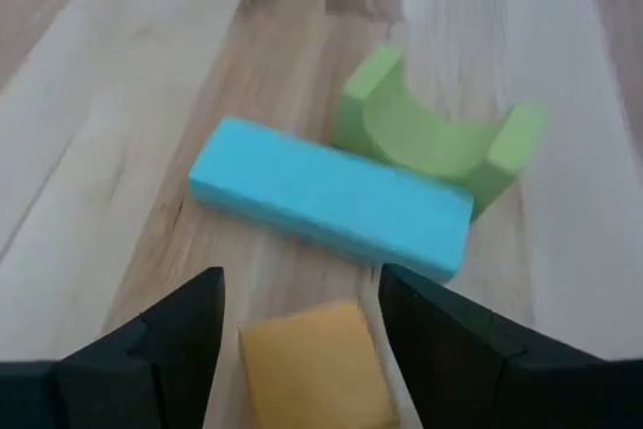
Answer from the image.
Input: Facing the camera, which way do I nudge the light blue bar so it gets nearer the lime green arch block at column 435, row 125, my left or right?
(A) left (B) right
Output: (A)
Input: Turn this photo upside down. Is the lime green arch block at column 435, row 125 then to the right or left of the gripper?
(A) right (B) left
Output: (B)
Input: Does the orange cube at column 314, row 361 fall short of being as far from the camera as the lime green arch block at column 435, row 125?
(A) yes (B) no
Output: (A)
